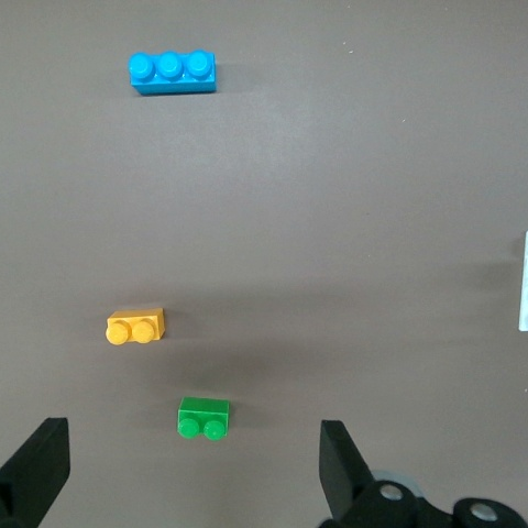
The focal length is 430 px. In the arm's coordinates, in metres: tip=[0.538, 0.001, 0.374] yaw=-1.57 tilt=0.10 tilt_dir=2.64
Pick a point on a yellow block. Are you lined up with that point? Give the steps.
Yellow block: at (130, 325)
Where the gripper would land: (230, 264)
Offset right in the picture ≈ -0.122 m
Offset up in the picture ≈ -0.067 m
Picture right, in the arm's axes = (cos(yaw), sin(yaw)) = (cos(-1.57), sin(-1.57)) = (0.001, -1.000)
Picture up, in the arm's axes = (-sin(yaw), cos(yaw)) = (1.000, 0.001)
Move = offset right * picture right + offset up * picture up = -0.122 * (0.001, -1.000) + (-0.067) * (1.000, 0.001) = (-0.067, 0.122) m
Target = tip + move = (0.538, 0.001) + (-0.067, 0.122) = (0.471, 0.123) m
Length of the move = sqrt((-0.067)^2 + 0.122^2) = 0.139 m
Lined up (within 0.02 m)? 0.139 >= 0.02, so no
